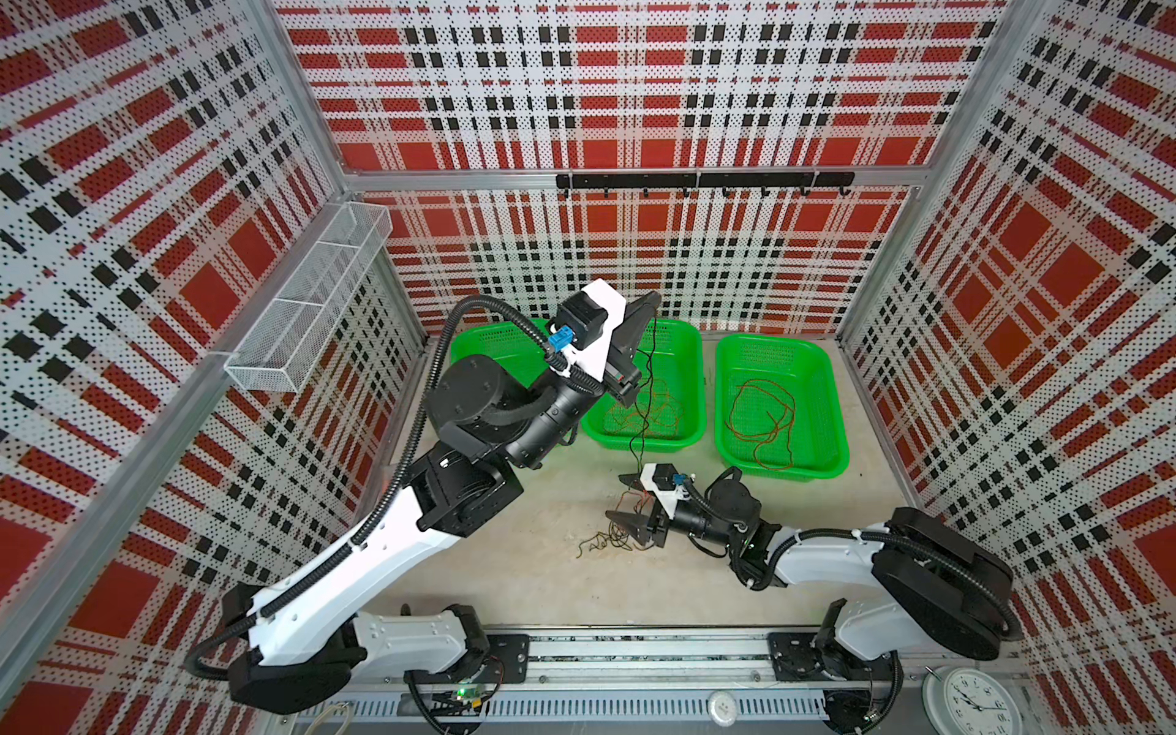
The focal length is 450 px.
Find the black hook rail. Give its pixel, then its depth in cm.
(607, 183), 89.7 cm
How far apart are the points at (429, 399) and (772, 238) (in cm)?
94.1
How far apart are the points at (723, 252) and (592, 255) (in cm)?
31.7
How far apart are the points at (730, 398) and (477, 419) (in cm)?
87.1
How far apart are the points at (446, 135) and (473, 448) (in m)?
0.750
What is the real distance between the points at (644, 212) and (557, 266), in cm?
25.5
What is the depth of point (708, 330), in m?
1.285
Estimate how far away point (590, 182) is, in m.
0.900
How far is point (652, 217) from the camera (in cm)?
100.1
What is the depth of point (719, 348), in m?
1.099
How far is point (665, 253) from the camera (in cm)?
109.2
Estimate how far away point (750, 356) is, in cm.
119.6
